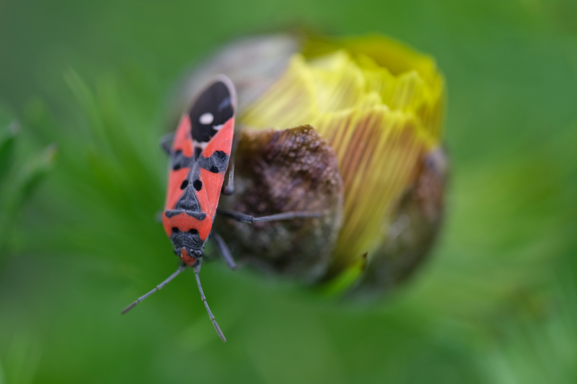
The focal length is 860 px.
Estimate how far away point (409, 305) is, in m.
0.070
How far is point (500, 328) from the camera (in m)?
0.062
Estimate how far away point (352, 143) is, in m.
0.050
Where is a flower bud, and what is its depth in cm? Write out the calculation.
Position in the image: (336, 156)
Opposite edges: (303, 39), (375, 292)
Apparent size = √((375 - 303)² + (292 - 39)²) = 263 px
Real size ≈ 1.6 cm
Depth = focal length × real size / apparent size = 860 × 1.6 / 263 = 5.2 cm
